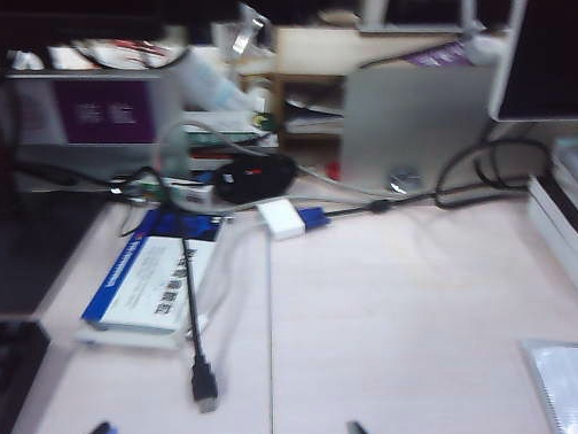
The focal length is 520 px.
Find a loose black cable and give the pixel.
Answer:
(195, 345)

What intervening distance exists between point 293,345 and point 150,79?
0.334 meters

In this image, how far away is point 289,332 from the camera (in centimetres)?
48.9

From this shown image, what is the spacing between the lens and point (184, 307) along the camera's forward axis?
0.483 meters

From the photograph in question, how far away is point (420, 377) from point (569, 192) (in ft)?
0.965

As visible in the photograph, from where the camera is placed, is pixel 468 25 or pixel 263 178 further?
pixel 468 25

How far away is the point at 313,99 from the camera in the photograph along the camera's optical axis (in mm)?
700

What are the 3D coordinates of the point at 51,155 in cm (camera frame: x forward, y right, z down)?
(64.4, -29.4, -7.6)

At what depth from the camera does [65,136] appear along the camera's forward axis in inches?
24.58

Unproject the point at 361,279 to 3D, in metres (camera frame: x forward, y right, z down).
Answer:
(0.550, 0.077, 0.066)

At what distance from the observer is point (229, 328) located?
0.491 m

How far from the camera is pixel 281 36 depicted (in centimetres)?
79.1

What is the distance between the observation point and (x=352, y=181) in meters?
0.702

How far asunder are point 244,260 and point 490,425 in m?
0.289

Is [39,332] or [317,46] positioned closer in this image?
[39,332]

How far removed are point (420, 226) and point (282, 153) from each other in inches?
8.19

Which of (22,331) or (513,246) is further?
(513,246)

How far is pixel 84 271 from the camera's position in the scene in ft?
1.823
